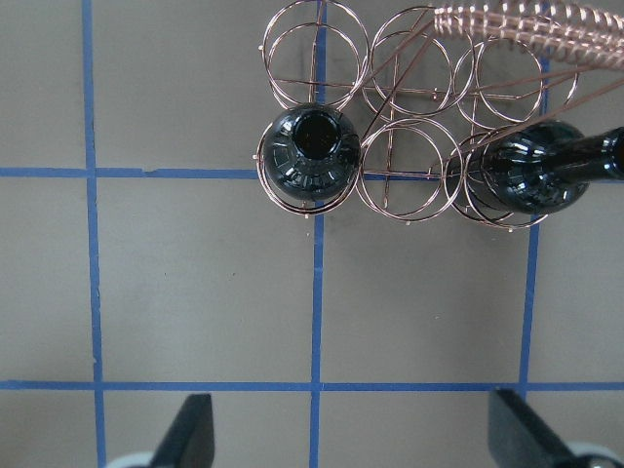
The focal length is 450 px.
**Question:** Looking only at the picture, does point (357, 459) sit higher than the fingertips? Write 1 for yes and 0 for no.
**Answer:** 0

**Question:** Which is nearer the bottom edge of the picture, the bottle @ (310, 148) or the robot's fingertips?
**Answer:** the robot's fingertips

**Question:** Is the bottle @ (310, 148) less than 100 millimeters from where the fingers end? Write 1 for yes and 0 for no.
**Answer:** 0

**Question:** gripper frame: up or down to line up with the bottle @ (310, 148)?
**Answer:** up

